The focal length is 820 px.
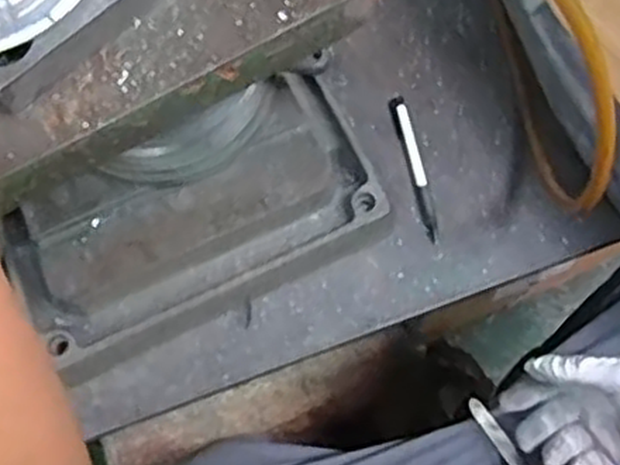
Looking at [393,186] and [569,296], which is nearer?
[393,186]

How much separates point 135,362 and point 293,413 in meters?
0.383

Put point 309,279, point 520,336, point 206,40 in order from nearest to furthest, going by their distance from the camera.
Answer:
point 206,40
point 309,279
point 520,336

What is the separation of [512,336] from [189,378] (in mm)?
756

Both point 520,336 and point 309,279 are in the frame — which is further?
point 520,336

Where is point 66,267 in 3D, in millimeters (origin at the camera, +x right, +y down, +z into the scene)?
(-186, 26, 640)

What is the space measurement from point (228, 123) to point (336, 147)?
4.22 inches

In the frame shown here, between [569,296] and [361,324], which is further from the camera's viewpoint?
[569,296]

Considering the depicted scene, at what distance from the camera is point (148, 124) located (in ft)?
1.388

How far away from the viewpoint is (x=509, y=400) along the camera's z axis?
0.633m

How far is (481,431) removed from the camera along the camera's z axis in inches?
25.73

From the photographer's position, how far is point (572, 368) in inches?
23.16

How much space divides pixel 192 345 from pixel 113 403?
78mm

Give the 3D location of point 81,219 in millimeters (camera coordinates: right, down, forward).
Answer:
(-180, -11, 653)

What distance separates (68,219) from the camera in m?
0.654

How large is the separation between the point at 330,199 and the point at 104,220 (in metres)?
0.180

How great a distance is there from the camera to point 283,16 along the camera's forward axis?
41.4 centimetres

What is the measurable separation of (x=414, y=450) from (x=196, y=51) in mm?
391

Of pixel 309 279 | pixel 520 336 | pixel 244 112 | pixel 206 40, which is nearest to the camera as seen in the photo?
pixel 206 40

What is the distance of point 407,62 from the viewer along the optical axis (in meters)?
0.759

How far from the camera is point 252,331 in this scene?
0.688 meters

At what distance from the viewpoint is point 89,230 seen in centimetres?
65.0

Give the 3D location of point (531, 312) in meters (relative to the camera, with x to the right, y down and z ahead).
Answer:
(0.359, 0.128, 1.317)
